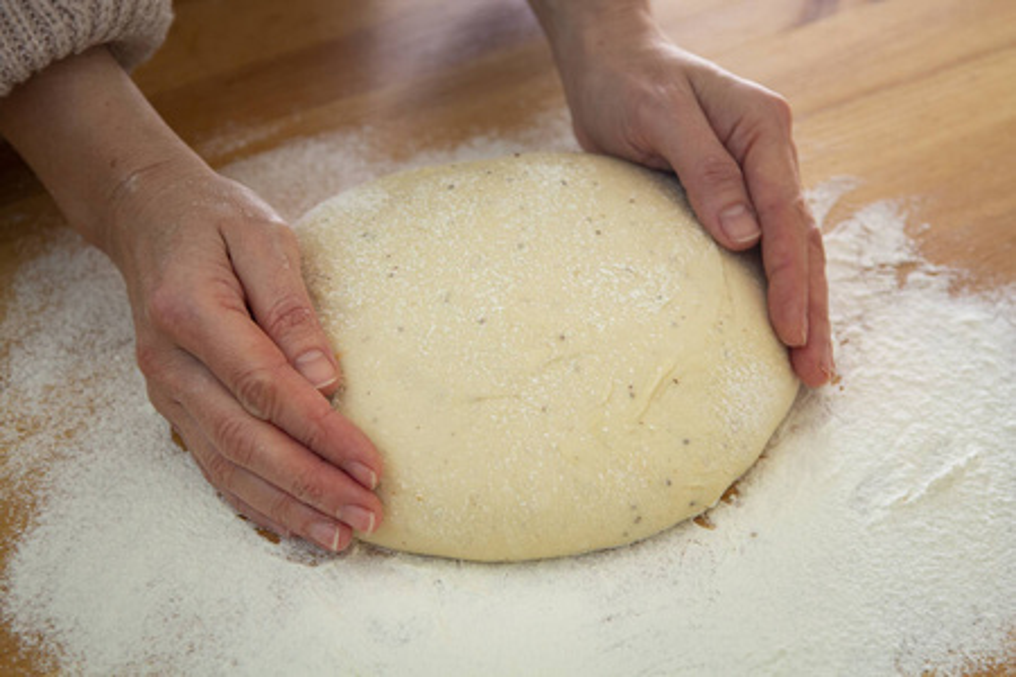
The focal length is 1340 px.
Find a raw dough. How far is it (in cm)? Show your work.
Location: (542, 353)
Edge pixels: (308, 267), (773, 429)
Size in pixels = √((773 − 308)² + (429 − 267)²) = 492 px
Physical size ≈ 22.0 cm
Distance = focal length × physical size / size in pixels = 1340 × 22.0 / 492 = 59.9 cm
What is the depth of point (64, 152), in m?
0.669
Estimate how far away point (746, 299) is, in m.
0.633
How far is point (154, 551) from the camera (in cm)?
60.8
